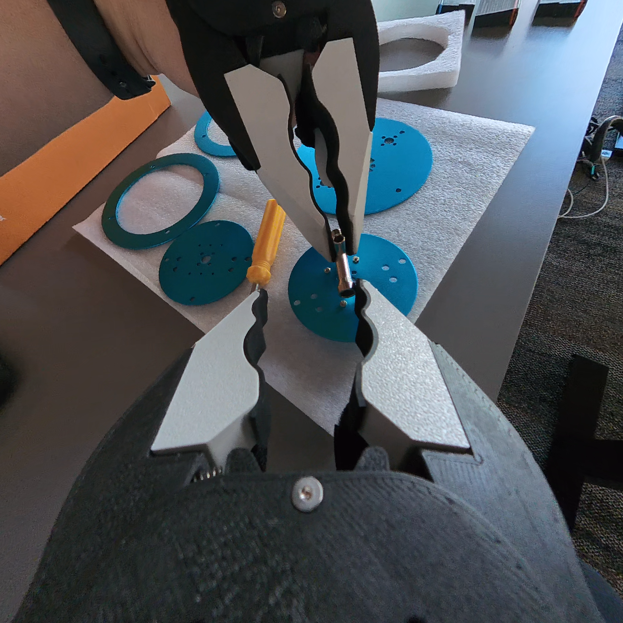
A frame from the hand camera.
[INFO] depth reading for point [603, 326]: 77.2 centimeters
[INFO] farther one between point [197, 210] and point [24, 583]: Point [197, 210]
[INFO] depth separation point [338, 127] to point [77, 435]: 3.7 centimeters
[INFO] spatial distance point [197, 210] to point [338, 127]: 15.4 centimeters
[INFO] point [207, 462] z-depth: 6.3 centimeters
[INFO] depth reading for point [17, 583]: 14.1 centimeters
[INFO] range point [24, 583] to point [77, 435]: 7.2 centimeters
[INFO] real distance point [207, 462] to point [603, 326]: 113.4 centimeters
